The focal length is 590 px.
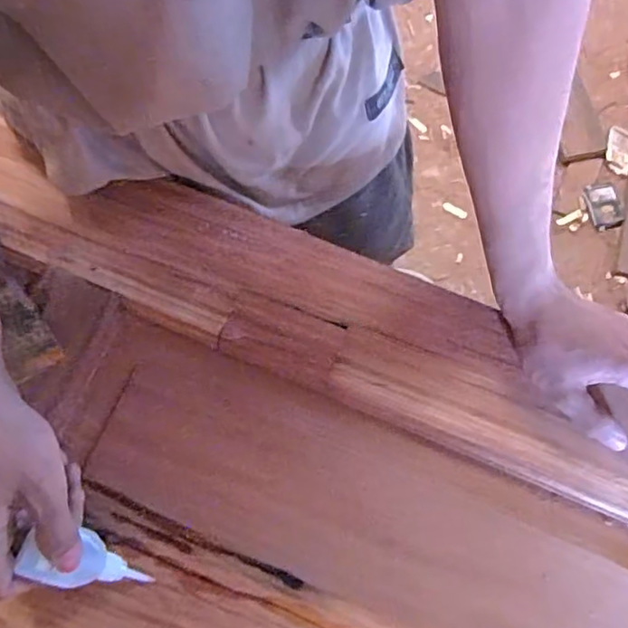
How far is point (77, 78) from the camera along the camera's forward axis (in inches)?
13.58

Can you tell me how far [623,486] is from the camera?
1.352 ft

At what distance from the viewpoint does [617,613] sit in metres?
0.39

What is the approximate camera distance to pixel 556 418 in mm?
414

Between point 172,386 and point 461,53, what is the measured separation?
0.31 metres

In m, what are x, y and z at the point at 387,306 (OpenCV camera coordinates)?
(0.058, -0.006, 0.451)

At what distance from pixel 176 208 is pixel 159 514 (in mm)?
234

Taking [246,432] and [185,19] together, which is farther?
[246,432]

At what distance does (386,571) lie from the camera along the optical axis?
0.41m

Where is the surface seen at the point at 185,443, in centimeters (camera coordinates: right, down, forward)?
(-9.2, 9.5, 44.6)

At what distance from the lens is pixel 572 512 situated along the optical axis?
419 mm

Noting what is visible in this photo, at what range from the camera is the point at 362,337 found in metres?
0.45

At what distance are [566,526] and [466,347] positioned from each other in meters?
0.14

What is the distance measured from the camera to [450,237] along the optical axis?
4.582 feet

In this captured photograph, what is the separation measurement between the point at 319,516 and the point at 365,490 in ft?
0.12

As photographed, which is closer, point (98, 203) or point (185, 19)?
point (185, 19)

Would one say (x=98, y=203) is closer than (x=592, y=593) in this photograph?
No

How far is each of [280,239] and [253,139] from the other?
78mm

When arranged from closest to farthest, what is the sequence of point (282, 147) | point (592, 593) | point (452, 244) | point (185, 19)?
1. point (185, 19)
2. point (592, 593)
3. point (282, 147)
4. point (452, 244)

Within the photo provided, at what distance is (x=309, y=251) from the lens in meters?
0.46

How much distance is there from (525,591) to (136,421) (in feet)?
0.98

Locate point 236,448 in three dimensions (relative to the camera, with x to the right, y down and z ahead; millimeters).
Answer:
(-55, 98, 441)

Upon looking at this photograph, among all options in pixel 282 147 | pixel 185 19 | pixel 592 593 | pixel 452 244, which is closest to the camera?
pixel 185 19
